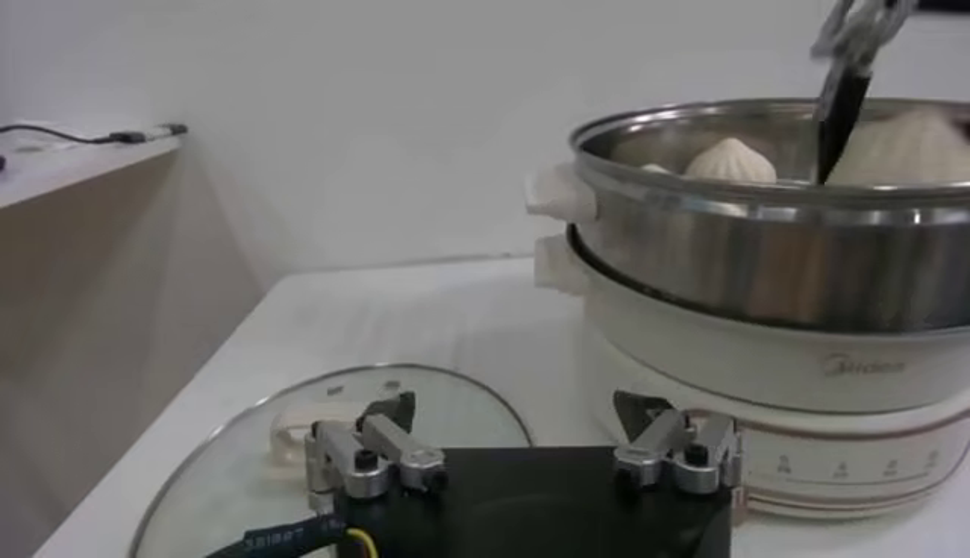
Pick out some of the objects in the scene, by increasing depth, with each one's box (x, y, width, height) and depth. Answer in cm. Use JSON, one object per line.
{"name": "stainless steel steamer pot", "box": [571, 99, 399, 235], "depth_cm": 23.4}
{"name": "white steamed bun", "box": [828, 108, 142, 77], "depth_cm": 24.7}
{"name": "white electric cooker", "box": [537, 237, 433, 282], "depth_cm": 27.2}
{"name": "glass pot lid", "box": [129, 364, 403, 194], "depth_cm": 38.0}
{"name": "white steamed bun", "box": [685, 138, 93, 45], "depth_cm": 40.7}
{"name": "white shelf", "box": [0, 138, 180, 70], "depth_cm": 47.2}

